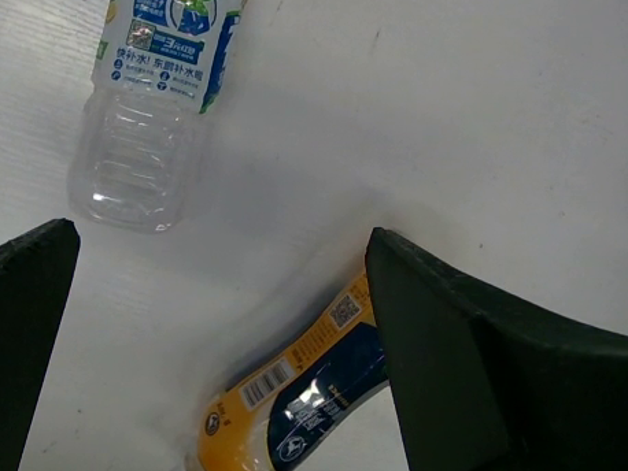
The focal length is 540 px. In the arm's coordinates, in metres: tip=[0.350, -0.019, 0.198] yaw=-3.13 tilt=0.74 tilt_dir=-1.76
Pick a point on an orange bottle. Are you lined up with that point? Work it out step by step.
Orange bottle: pixel (303, 415)
Spot straight below the gripper: (186, 165)
Offset right in the picture ≈ 0.065 m
Offset up in the picture ≈ -0.148 m
Picture right, in the arm's axes = (cos(yaw), sin(yaw)) = (cos(-3.13), sin(-3.13)) = (-1.000, -0.012)
Picture up, in the arm's axes = (-sin(yaw), cos(yaw)) = (0.012, -1.000)
Move = offset right × picture right + offset up × picture up = 0.065 × (-1.000, -0.012) + (-0.148) × (0.012, -1.000) = (-0.067, 0.147) m
Goal = tip + move = (0.350, -0.019) + (-0.067, 0.147) = (0.283, 0.128) m
Length of the move = √((-0.067)² + 0.147²) = 0.162 m
Lined up (within 0.02 m)? 0.162 ≥ 0.02, so no
